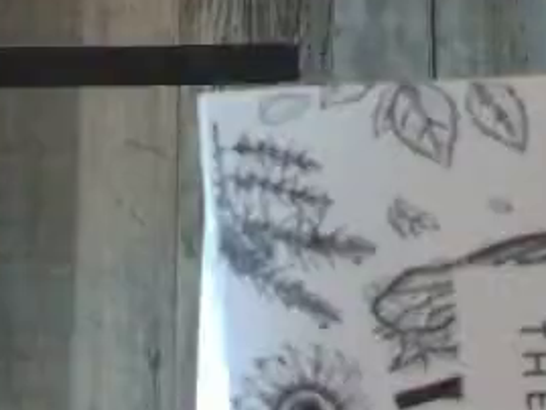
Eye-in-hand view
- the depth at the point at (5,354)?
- roughly 559 mm
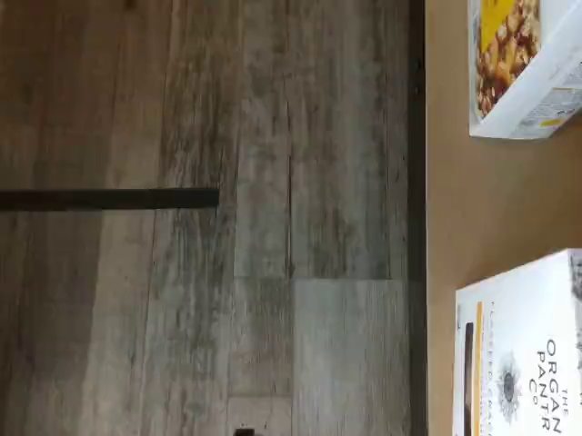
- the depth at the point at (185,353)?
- roughly 465 mm
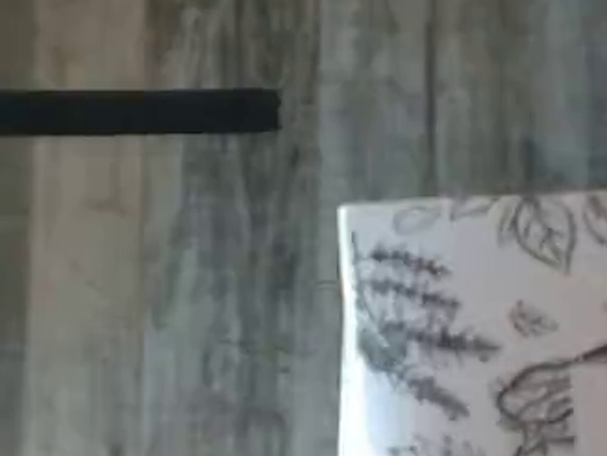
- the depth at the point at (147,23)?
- roughly 473 mm
